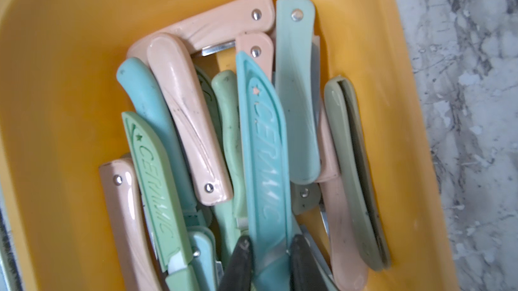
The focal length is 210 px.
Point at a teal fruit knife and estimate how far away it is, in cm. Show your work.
Location: (261, 112)
Opposite edges: (245, 186), (289, 182)
Span in pixels = √((289 − 245)² + (186 − 182)²) = 44 px
Actual span ≈ 1.8 cm
Depth = focal length × actual span / span in pixels = 210 × 1.8 / 44 = 8.6 cm
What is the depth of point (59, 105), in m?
0.106
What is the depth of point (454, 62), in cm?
13.7
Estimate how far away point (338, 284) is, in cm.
12.3
